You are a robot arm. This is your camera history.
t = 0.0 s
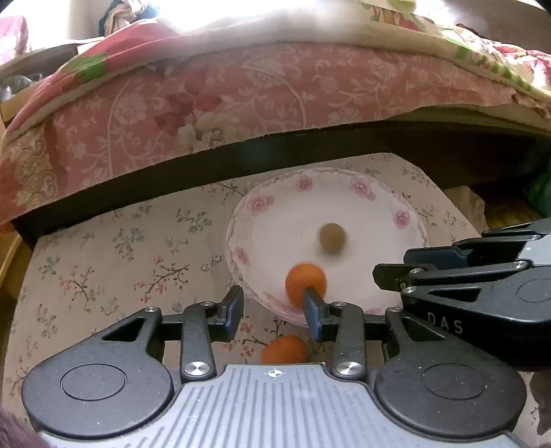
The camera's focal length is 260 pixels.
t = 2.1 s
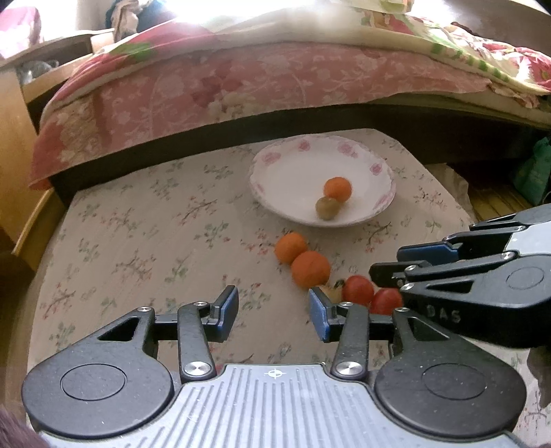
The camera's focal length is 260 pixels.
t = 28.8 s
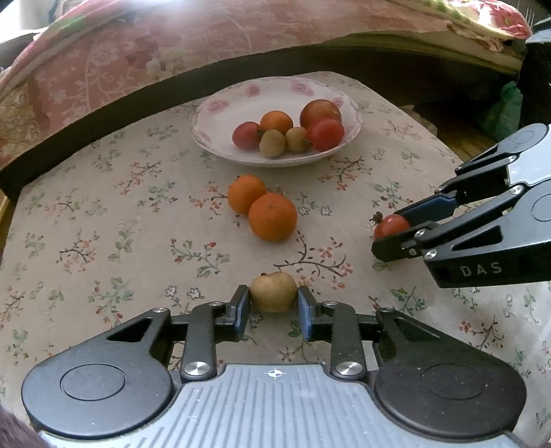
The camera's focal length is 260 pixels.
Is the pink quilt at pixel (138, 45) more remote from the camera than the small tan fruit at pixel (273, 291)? Yes
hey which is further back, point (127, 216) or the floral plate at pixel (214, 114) The floral plate at pixel (214, 114)
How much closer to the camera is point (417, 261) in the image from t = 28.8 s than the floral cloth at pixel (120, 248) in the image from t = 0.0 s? 3 in
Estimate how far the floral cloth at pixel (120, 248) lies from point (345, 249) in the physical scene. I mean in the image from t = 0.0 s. 10 in
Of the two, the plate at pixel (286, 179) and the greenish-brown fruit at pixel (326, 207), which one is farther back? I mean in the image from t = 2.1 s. The plate
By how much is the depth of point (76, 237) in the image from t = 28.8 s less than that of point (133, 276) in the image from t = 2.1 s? 2 in
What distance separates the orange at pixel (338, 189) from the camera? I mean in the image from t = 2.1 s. 11 in
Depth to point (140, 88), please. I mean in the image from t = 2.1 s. 12 in
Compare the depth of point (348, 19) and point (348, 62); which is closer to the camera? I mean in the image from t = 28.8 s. Point (348, 19)
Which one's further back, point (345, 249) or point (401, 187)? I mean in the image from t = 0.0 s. Point (401, 187)
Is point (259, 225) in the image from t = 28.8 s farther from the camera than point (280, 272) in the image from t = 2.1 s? No
